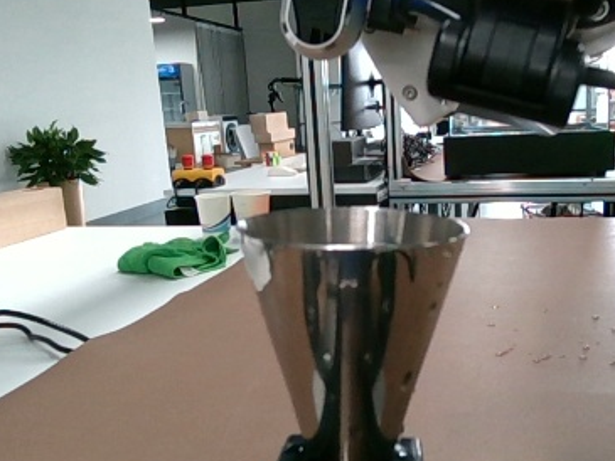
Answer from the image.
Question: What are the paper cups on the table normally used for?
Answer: Holding drinks.

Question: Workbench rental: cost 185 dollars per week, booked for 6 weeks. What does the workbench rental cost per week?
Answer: The workbench rental costs 185 dollars per week.

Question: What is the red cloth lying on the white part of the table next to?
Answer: The cloth is green; it's beside paper cups.

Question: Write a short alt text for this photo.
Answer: A shiny metal cone-shaped cup stands close to the camera in a workshop, with a green cloth, paper cups and a potted plant behind it.

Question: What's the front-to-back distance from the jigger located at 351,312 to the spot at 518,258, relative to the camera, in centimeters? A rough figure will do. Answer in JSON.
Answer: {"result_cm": 81}

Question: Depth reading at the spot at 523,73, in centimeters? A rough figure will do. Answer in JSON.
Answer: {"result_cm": 19}

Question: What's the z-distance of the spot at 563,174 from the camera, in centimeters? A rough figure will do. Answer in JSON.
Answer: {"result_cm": 181}

